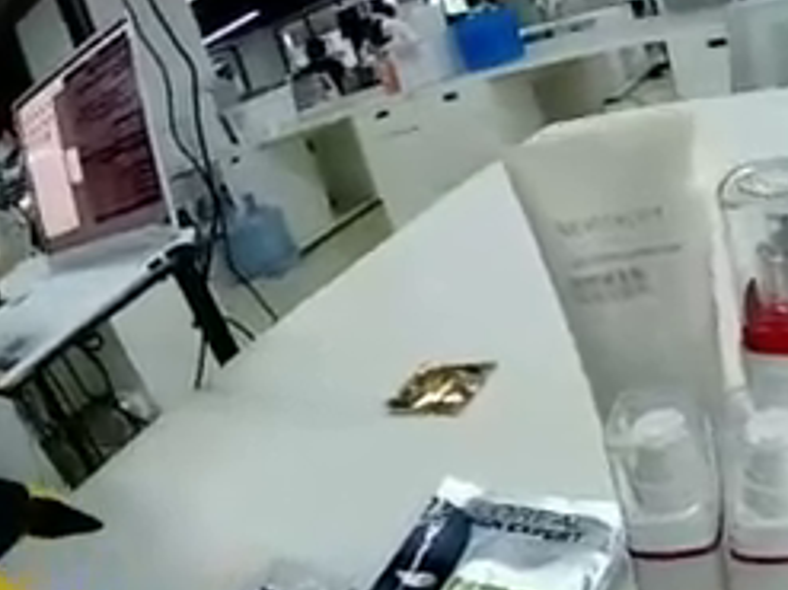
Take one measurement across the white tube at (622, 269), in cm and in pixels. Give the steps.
Actual size ≈ 4.9 cm
Edges: (554, 284), (710, 250)
Size in pixels = √((710 − 554)² + (284 − 250)²) = 160 px
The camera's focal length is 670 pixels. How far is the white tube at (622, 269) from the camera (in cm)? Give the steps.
Distance = focal length × actual size ÷ size in pixels = 670 × 4.9 ÷ 160 = 20.5 cm
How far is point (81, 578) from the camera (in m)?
0.39
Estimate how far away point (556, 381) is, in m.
0.43
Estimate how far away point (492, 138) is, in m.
2.67
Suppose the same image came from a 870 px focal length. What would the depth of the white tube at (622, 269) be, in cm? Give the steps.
Distance = focal length × actual size ÷ size in pixels = 870 × 4.9 ÷ 160 = 26.6 cm
